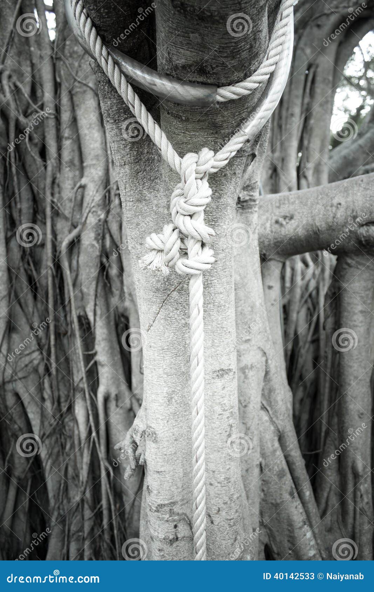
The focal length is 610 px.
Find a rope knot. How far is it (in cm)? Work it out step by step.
Location: (185, 222)
Edges: (167, 273), (203, 148)
Size in the image = sqrt((203 - 167)^2 + (273 - 148)^2) = 130 px
Physical size ≈ 20.0 cm
Distance = focal length * physical size / size in the image = 610 * 20.0 / 130 = 93.8 cm
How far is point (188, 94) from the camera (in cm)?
86.9
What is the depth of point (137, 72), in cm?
88.9
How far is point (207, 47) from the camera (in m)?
0.84
